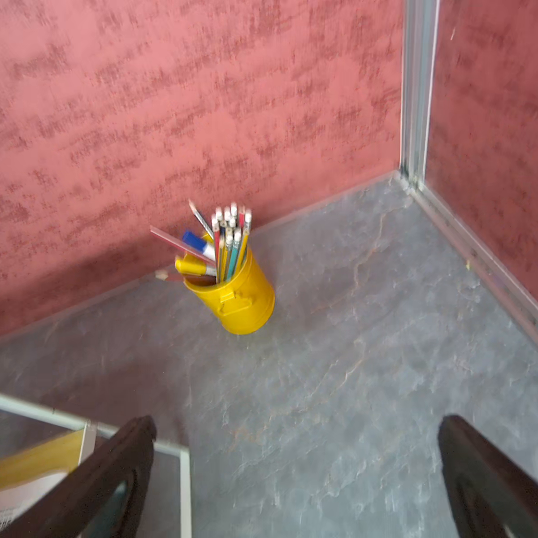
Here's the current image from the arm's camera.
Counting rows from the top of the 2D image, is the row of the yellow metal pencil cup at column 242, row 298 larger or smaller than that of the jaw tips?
Smaller.
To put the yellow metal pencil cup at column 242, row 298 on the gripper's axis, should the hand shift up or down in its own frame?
Down.
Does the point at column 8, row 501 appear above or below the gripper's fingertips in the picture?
Below.
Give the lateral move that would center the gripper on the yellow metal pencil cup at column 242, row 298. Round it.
Left 6 cm.
